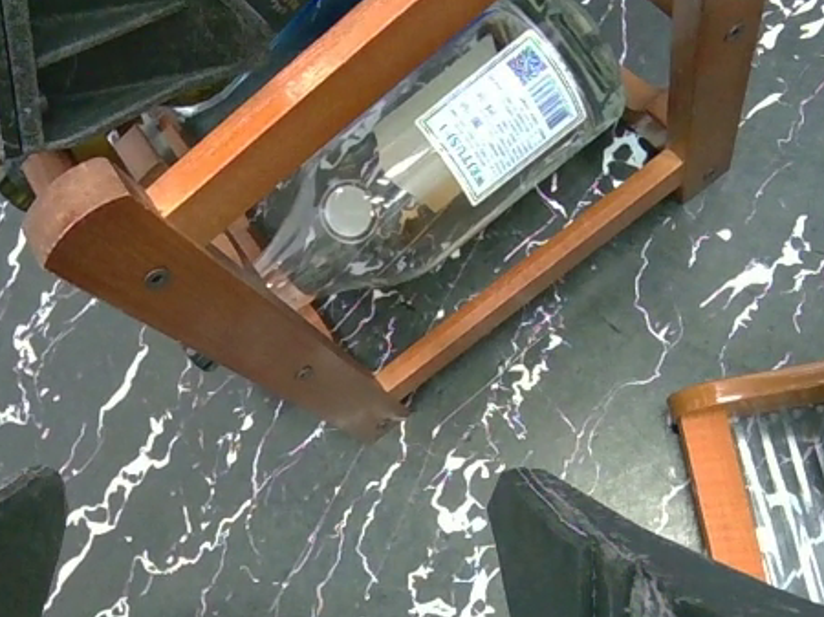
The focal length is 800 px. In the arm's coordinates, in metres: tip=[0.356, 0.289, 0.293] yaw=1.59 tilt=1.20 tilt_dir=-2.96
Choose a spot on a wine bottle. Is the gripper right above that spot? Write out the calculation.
Wine bottle: at (506, 103)
Spot straight below the gripper: (516, 574)
Offset right in the image ≈ 0.026 m
Offset up in the image ≈ 0.205 m
Image right, in the arm's axes = (cos(yaw), sin(yaw)) = (cos(1.59), sin(1.59)) = (-0.019, 1.000)
Image up, in the arm's axes = (-sin(yaw), cos(yaw)) = (-1.000, -0.019)
Move = offset right × image right + offset up × image up = 0.026 × (-0.019, 1.000) + 0.205 × (-1.000, -0.019) = (-0.205, 0.022) m
Goal = tip + move = (0.356, 0.289) + (-0.205, 0.022) = (0.151, 0.311) m
Distance to move = √((-0.205)² + 0.022²) = 0.206 m
Lined up (within 0.02 m)? 0.206 ≥ 0.02, so no
